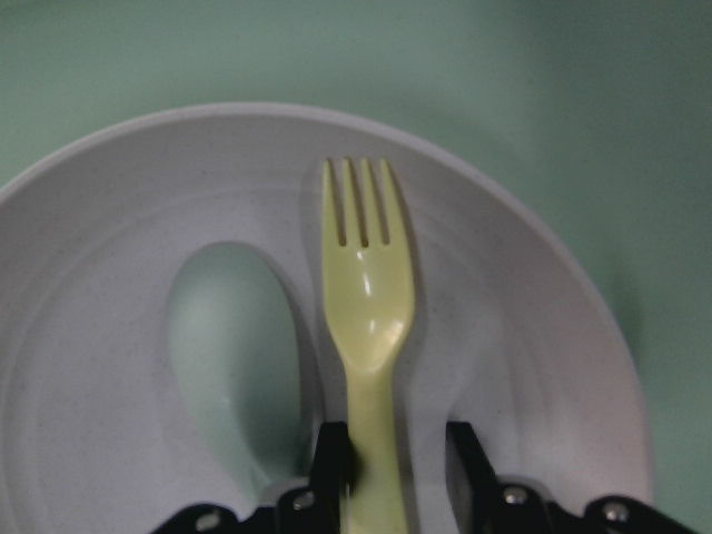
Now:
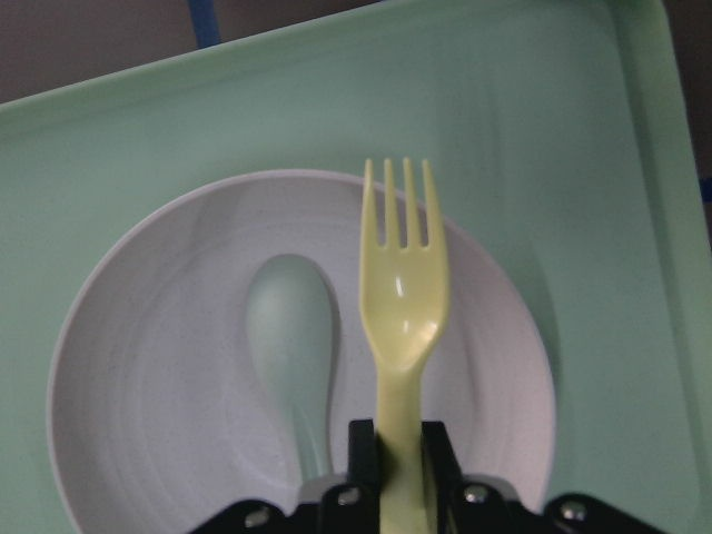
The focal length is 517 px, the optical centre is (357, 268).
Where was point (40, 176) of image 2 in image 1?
out of view
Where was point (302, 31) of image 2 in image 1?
out of view
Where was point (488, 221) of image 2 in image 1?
[552, 198]
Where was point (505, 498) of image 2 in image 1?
on the gripper
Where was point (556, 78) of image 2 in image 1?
out of view
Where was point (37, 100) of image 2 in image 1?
out of view
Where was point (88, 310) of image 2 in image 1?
out of view
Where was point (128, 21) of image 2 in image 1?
out of view
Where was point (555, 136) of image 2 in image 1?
[652, 77]
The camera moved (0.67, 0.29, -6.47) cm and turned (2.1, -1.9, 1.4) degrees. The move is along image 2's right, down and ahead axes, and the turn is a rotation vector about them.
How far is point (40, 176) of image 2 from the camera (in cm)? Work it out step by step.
Same point in image 1: out of view, so can't triangulate
Depth by eye ~ 21.7 cm
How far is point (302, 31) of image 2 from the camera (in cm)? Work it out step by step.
Same point in image 1: out of view, so can't triangulate
Depth by eye ~ 20.8 cm
